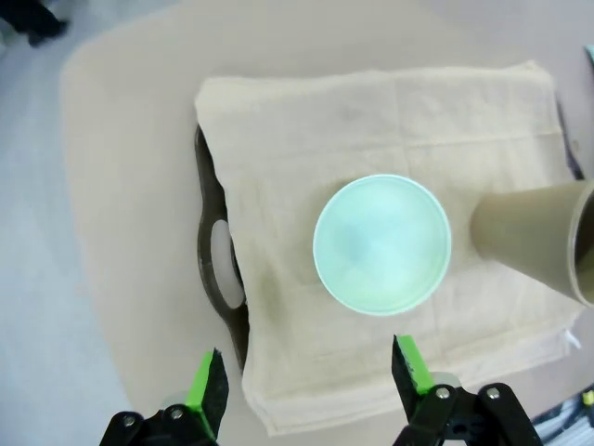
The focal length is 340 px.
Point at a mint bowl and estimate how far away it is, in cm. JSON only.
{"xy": [381, 244], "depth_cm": 29.9}
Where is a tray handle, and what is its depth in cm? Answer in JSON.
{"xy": [217, 268], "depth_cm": 31.8}
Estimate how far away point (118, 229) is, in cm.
32.7
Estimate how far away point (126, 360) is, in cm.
34.0
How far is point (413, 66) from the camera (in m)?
0.303
